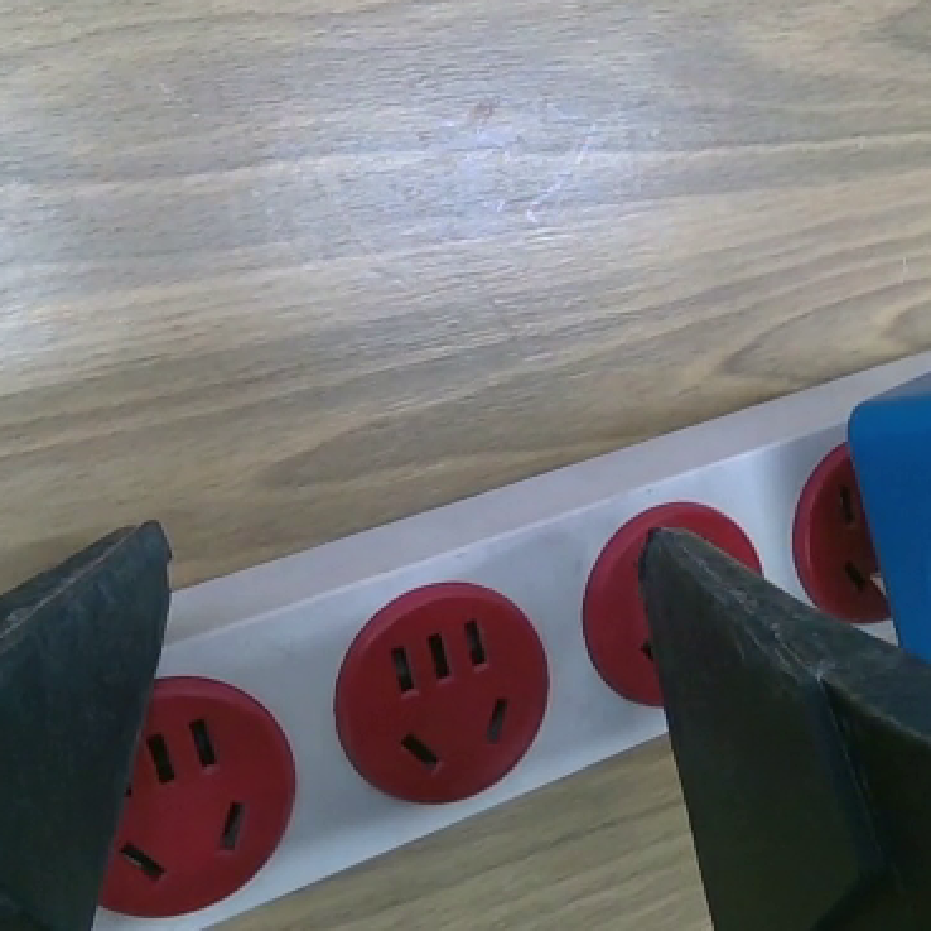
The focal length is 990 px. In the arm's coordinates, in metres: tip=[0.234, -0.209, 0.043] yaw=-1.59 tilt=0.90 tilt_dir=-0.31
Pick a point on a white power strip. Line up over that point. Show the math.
White power strip: at (271, 629)
Going straight down, the gripper lands at: (364, 529)
Error right in the picture ≈ -0.020 m
Error up in the picture ≈ -0.013 m
Picture right, in the arm's axes = (cos(yaw), sin(yaw)) = (cos(-1.59), sin(-1.59)) = (-0.019, -1.000)
Picture up, in the arm's axes = (-sin(yaw), cos(yaw)) = (1.000, -0.019)
Move = error right · picture right + error up · picture up = -0.020 · (-0.019, -1.000) + (-0.013) · (1.000, -0.019) = (-0.013, 0.020) m
New position = tip + move = (0.234, -0.209) + (-0.013, 0.020) = (0.221, -0.189) m
Length of the move = √((-0.013)² + 0.020²) = 0.024 m
Lined up to begin with (within 0.02 m)? 0.024 ≥ 0.02, so no
